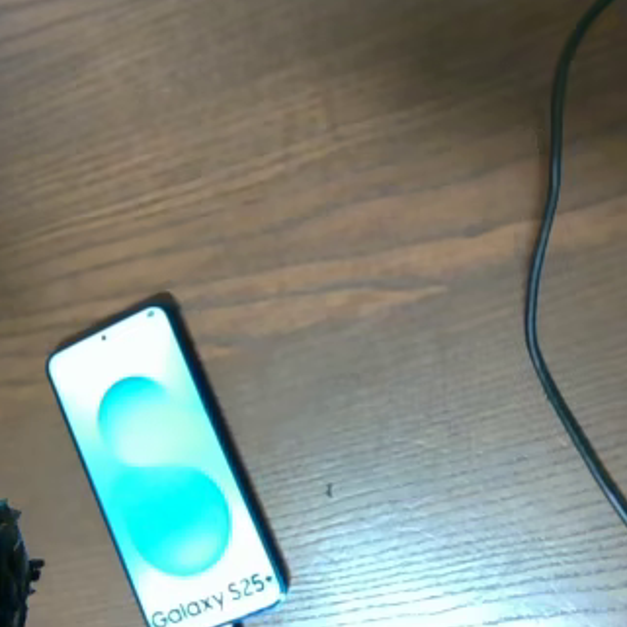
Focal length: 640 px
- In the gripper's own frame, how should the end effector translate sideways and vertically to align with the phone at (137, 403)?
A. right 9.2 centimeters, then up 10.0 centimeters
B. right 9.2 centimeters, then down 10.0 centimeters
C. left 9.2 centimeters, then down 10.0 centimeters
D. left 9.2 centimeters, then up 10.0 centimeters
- C
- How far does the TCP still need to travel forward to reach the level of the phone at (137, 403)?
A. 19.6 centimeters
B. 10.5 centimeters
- A
